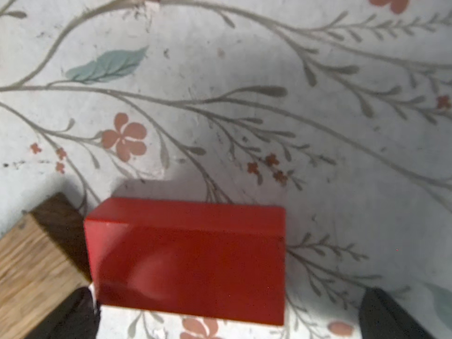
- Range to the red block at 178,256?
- Around 0.091 m.
